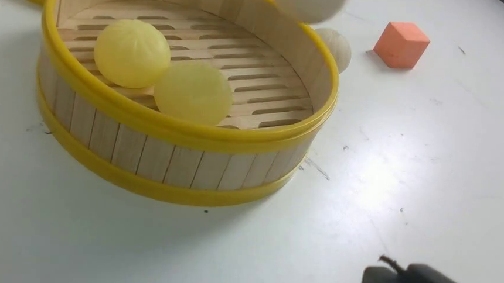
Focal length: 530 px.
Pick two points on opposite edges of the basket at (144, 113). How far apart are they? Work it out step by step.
True size ≈ 19.3 cm
Edges: (43, 41), (321, 125)
Size in pixels = √((321 − 43)² + (125 − 41)²) = 290 px
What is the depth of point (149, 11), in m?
0.456
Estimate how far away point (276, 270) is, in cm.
34.4
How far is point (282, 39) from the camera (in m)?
0.460
